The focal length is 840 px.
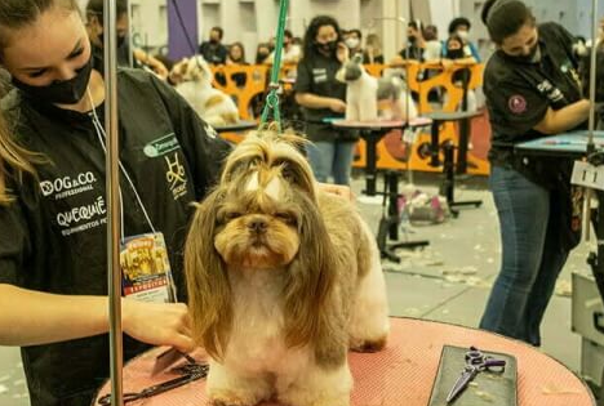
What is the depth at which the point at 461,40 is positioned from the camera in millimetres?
10953

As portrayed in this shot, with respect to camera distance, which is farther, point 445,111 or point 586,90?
point 445,111

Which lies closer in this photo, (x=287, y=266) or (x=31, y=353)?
(x=287, y=266)

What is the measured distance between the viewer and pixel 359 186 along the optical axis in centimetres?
962

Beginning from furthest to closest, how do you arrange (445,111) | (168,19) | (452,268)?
(168,19)
(445,111)
(452,268)

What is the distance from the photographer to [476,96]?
11.2 metres

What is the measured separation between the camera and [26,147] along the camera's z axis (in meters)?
1.58

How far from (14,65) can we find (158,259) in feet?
1.53

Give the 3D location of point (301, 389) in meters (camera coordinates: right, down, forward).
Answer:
(0.00, 0.31, 1.40)

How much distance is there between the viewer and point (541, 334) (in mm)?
4560

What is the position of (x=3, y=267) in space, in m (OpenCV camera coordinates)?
(-0.51, 0.11, 1.45)

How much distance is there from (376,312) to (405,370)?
0.14m

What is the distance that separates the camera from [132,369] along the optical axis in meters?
1.67

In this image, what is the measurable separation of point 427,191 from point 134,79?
7456mm

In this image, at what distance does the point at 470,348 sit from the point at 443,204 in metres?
6.15

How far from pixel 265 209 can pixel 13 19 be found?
590 mm

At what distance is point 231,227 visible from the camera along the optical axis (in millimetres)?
1268

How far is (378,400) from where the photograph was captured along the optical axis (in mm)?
1480

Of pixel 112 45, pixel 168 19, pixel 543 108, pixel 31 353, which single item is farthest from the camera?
pixel 168 19

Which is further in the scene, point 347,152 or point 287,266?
point 347,152

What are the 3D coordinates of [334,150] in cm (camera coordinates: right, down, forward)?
(26, -41, 655)

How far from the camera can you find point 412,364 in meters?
1.65

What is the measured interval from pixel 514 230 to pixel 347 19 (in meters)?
11.8
